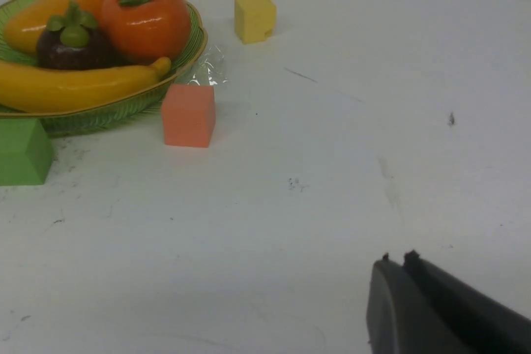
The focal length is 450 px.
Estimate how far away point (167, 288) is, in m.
0.252
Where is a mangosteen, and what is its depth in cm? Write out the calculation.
Position in the image: (75, 48)
Edge pixels: (47, 68), (101, 30)
Size in pixels = sqrt((101 - 47)^2 + (68 - 30)^2) = 66 px
Real size: about 5.5 cm
Distance from the camera = focal length * real size / size in pixels = 450 * 5.5 / 66 = 37.5 cm
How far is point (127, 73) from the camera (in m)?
0.358
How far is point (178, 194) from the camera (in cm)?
30.6
